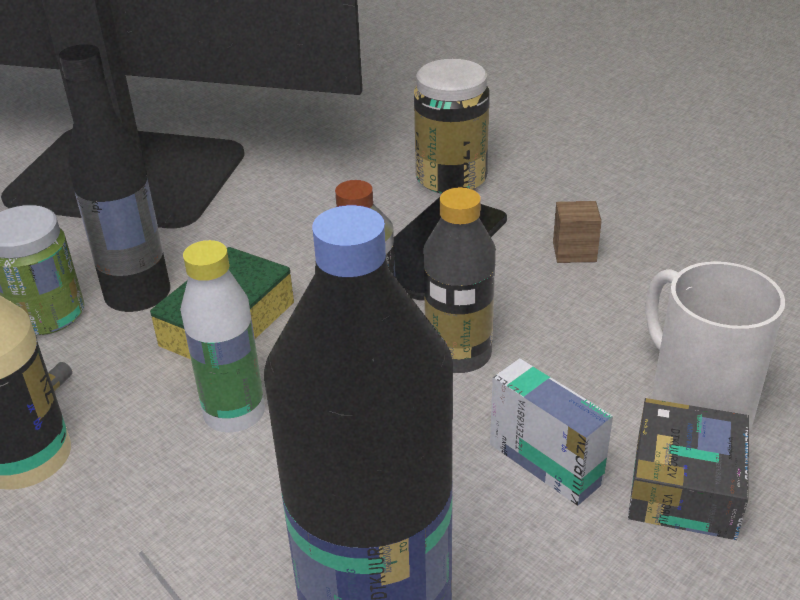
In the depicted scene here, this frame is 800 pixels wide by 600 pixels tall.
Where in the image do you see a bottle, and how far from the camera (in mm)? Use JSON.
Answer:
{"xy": [221, 340], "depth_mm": 694}

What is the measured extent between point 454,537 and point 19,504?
310mm

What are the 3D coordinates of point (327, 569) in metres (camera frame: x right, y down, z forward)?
(-0.036, 0.134, 0.487)

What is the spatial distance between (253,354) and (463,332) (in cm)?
16.5

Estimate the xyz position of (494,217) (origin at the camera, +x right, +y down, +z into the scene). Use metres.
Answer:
(0.092, -0.081, 0.958)

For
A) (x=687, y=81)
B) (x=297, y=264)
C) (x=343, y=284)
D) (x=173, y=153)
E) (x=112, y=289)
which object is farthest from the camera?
(x=687, y=81)

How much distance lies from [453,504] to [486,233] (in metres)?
0.20

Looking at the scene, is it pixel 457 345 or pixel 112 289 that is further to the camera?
pixel 112 289

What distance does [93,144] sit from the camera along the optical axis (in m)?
0.78

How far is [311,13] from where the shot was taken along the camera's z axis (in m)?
0.88

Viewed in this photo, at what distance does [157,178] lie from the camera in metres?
1.03

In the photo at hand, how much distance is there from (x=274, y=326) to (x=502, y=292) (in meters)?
0.20

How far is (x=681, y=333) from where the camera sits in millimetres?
684

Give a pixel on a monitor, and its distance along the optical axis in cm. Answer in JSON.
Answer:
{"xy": [177, 51], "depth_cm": 94.1}

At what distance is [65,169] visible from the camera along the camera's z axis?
1053 millimetres

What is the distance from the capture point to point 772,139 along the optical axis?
1080 millimetres

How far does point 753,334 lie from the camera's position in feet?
2.17

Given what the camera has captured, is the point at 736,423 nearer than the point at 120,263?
Yes

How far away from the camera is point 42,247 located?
0.80 metres
